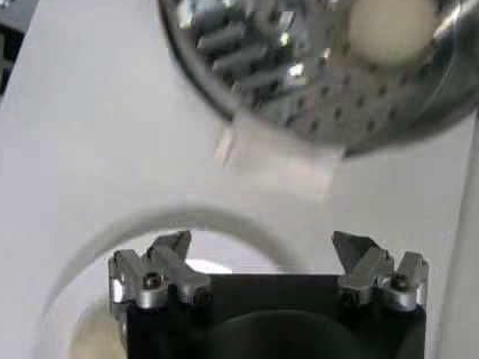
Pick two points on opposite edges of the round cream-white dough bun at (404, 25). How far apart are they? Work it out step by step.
Physical size: about 7.3 cm
Edges: (352, 6), (433, 36)
Apparent size = sqrt((433 - 352)^2 + (36 - 6)^2) = 86 px
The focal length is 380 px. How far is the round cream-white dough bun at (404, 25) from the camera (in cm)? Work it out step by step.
Depth = focal length * physical size / apparent size = 380 * 7.3 / 86 = 32.3 cm
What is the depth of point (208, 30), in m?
0.325
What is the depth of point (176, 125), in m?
0.456
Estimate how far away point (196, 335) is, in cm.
12.8
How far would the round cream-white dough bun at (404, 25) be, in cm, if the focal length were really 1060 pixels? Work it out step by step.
Depth = focal length * physical size / apparent size = 1060 * 7.3 / 86 = 90.0 cm
